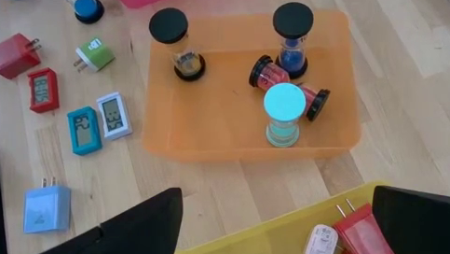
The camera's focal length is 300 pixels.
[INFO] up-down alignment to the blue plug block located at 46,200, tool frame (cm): 14.1 down
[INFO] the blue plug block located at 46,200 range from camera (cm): 38.4
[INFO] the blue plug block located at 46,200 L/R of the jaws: left
